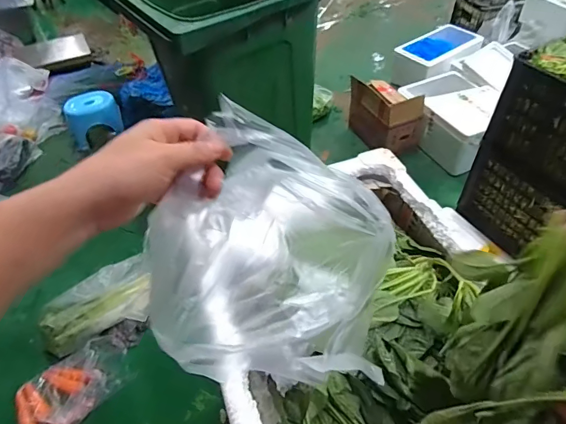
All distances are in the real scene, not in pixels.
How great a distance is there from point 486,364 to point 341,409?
0.21m

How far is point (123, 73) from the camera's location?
95.13 inches

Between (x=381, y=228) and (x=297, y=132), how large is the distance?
129.9cm

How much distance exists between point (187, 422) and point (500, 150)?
4.242 ft

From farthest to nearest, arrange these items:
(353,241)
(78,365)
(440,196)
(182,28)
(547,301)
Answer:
(440,196)
(78,365)
(182,28)
(353,241)
(547,301)

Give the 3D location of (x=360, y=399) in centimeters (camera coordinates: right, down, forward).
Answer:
(10.0, 24.2, 52.3)

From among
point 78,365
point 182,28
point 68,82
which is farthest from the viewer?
point 68,82

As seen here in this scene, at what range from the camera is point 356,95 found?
2.13 m

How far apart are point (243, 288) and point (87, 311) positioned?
1228mm

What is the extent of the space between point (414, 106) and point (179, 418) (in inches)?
65.60

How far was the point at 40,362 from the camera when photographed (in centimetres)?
148.8

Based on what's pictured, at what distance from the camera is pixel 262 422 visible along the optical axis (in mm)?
520

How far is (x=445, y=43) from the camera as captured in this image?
2491 millimetres

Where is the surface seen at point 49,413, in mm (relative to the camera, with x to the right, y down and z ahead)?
(-750, 647, 1327)

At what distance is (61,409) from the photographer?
1338 mm

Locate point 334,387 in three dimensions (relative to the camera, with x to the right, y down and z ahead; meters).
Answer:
(0.068, 0.230, 0.532)

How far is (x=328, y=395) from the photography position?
1.723 feet

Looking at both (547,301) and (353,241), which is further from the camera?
(353,241)

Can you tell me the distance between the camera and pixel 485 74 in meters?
2.14

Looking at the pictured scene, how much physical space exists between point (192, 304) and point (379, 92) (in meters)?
1.80

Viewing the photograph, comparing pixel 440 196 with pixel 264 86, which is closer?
pixel 264 86

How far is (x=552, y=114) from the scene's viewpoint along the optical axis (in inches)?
39.44

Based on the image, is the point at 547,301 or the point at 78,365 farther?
the point at 78,365
